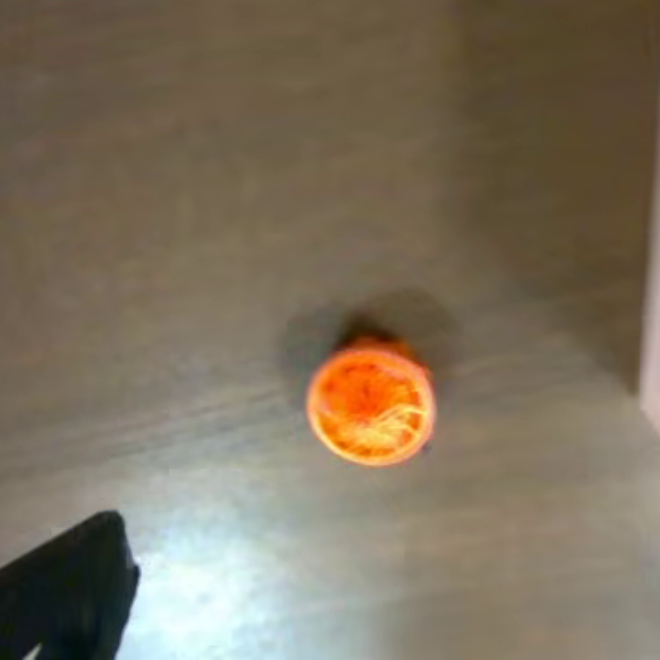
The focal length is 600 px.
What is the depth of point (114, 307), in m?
0.260
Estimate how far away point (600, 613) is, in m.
0.302
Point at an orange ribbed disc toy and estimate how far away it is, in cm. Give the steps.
Location: (370, 396)
Edges: (307, 404), (434, 404)
Apparent size = 434 − 307 = 127 px
Actual size ≈ 5.2 cm
Distance = focal length × actual size / apparent size = 600 × 5.2 / 127 = 24.6 cm
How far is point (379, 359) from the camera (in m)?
0.239
